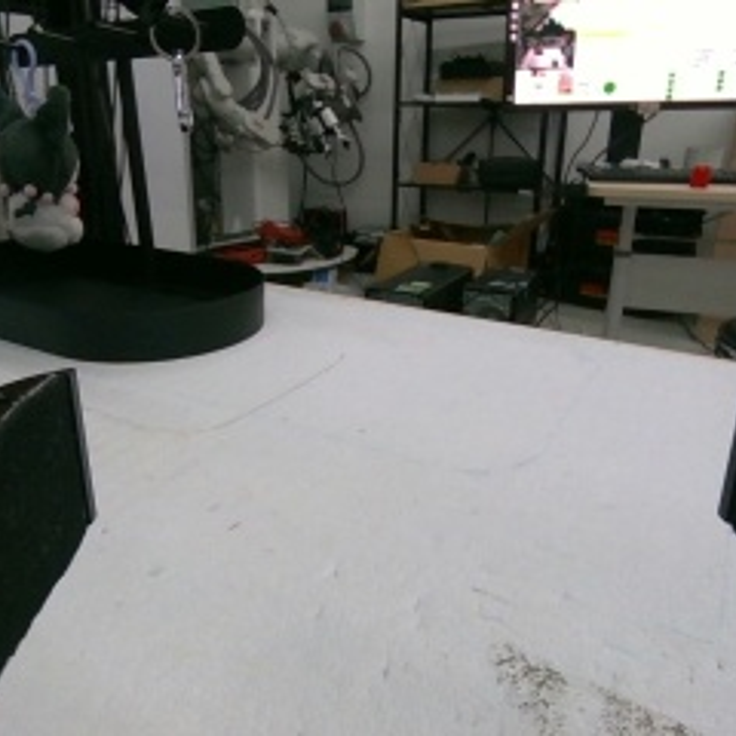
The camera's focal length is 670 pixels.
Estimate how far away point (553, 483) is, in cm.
26.0
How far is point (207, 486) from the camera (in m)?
0.257
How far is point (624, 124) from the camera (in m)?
1.672
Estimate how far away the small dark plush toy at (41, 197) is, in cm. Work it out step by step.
Actual size: about 10.1 cm
Edge pixels: (30, 118), (49, 248)
Size in pixels = sqrt((49 - 30)^2 + (248 - 118)^2) = 131 px
Depth = focal length * actual size / size in pixels = 670 * 10.1 / 131 = 51.7 cm
